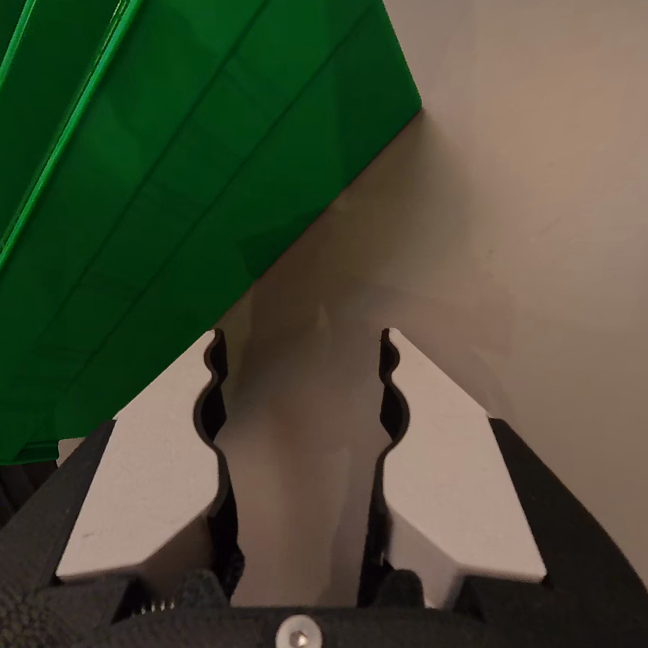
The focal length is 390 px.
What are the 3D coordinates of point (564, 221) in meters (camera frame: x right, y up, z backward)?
(0.075, 0.031, -0.132)

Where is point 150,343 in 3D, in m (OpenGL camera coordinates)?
(-0.086, -0.011, -0.190)

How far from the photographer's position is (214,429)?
10.2 cm

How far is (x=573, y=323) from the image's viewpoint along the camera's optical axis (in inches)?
4.84

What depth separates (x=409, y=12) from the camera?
18.8cm

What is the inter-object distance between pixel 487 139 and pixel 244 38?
0.090 metres

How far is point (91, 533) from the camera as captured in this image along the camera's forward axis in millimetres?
60

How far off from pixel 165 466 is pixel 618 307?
12.8cm

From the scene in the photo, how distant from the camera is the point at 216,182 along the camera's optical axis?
143 millimetres

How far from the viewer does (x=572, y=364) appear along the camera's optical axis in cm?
12.0

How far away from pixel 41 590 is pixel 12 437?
7.21 inches

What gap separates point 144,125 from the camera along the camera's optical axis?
11.7cm

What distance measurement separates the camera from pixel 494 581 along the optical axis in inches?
2.26

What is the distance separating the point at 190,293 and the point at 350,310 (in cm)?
7.4

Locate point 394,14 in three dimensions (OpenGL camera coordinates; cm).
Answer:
(3.0, 13.4, -19.3)

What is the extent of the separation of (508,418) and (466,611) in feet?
0.252

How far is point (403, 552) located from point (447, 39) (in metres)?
0.189

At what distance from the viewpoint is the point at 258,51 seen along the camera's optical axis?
0.392ft
